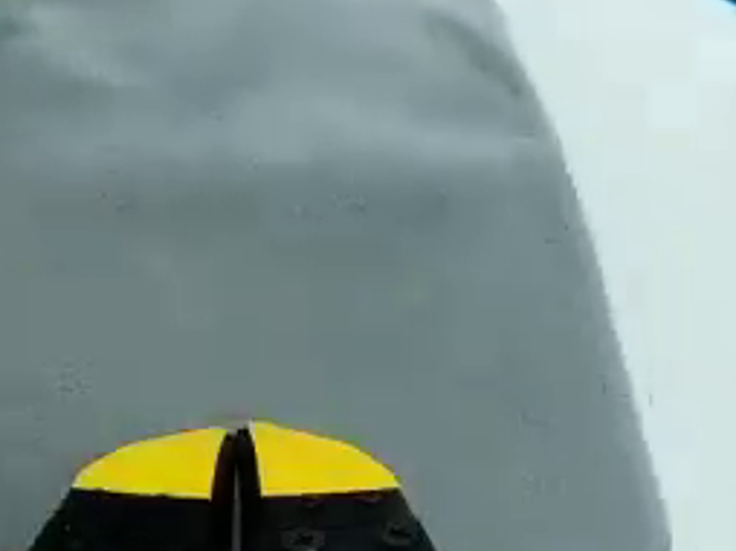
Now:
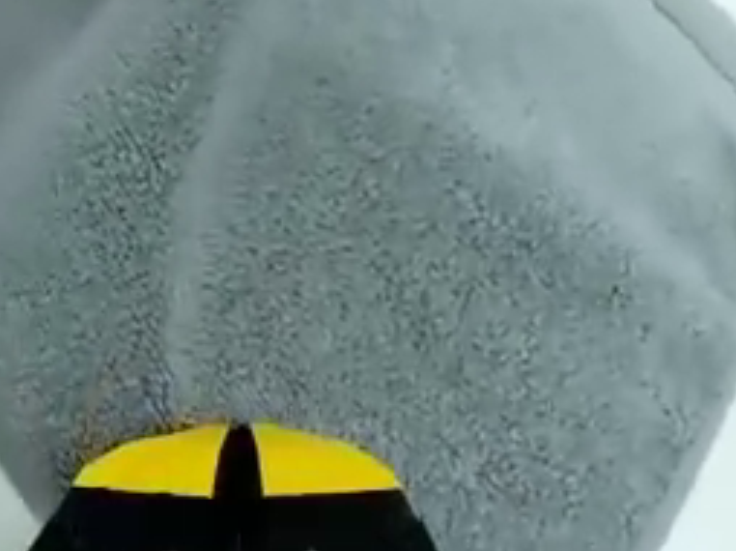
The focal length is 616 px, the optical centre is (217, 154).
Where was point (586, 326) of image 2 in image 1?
hidden
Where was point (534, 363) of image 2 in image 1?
hidden
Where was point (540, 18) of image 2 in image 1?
[276, 113]
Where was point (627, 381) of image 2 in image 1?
hidden
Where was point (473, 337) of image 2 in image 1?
hidden
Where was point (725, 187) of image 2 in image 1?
[536, 266]
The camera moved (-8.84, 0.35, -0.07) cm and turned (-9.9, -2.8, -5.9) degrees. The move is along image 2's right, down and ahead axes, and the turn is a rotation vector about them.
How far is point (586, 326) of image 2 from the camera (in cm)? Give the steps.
Same point in image 1: hidden, so can't triangulate
Depth by eye ≈ 14.3 cm
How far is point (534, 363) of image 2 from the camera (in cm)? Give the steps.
Same point in image 1: hidden, so can't triangulate
Depth by eye ≈ 13.6 cm
